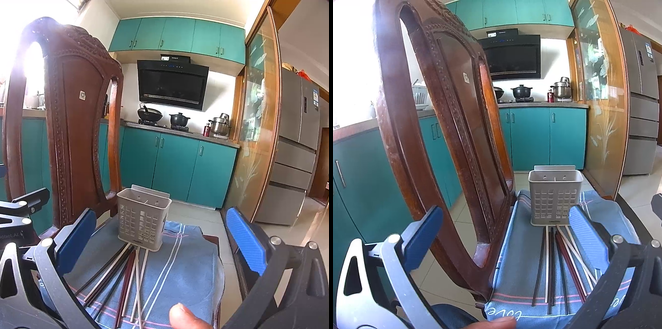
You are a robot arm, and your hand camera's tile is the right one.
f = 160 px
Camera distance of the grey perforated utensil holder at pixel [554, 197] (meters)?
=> Around 0.40 m.
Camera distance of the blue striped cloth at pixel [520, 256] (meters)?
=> Around 0.34 m.
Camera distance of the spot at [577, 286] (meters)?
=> Around 0.22 m.
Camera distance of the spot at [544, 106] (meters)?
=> Around 1.50 m.
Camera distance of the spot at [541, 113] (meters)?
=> Around 1.53 m.
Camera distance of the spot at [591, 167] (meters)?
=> Around 1.45 m.
